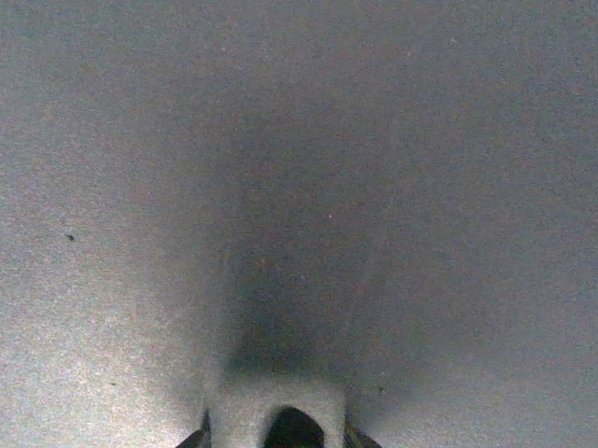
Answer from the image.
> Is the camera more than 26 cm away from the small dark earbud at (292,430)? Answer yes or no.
No.
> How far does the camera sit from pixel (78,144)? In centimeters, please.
9.5 cm.
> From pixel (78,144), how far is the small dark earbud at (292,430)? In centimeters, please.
9.3 cm.
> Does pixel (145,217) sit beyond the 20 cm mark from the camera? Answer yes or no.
No.
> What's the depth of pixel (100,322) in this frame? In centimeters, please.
10.1 cm.
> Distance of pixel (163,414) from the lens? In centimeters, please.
10.5 cm.
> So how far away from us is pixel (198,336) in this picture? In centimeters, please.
10.4 cm.
